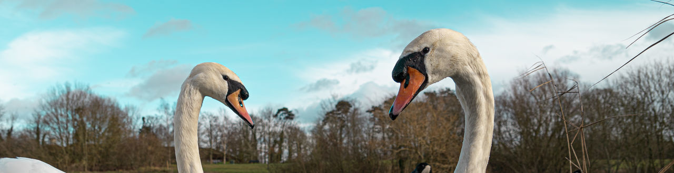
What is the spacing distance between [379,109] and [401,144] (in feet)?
12.2

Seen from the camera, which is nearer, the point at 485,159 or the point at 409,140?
the point at 485,159

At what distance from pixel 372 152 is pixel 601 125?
34.9 feet

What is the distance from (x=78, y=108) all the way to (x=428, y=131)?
23.3 m

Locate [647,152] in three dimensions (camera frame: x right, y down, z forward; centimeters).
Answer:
(1333, 282, 1877)

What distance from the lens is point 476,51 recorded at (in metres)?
2.29

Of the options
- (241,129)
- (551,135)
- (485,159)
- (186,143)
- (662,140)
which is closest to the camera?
(485,159)

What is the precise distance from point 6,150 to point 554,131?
31204 millimetres

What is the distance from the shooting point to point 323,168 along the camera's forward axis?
19.4 m

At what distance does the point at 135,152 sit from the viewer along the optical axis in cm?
3080

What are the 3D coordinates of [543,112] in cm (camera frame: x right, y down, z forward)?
(1062, 135, 2248)

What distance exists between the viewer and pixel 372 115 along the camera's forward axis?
28328mm

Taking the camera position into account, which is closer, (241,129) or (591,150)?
(591,150)

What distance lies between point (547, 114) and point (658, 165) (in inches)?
203

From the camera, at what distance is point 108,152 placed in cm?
3106

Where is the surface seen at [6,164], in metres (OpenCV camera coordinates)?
(-2.87, 0.68, 3.79)

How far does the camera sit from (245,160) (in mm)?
43531

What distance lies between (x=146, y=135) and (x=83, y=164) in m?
6.08

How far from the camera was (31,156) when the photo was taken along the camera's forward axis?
27.0 meters

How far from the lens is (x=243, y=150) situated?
42281mm

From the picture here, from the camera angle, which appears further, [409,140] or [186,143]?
[409,140]

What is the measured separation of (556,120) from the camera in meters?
22.3

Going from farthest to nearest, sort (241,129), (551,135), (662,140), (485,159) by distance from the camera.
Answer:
(241,129) > (551,135) > (662,140) > (485,159)
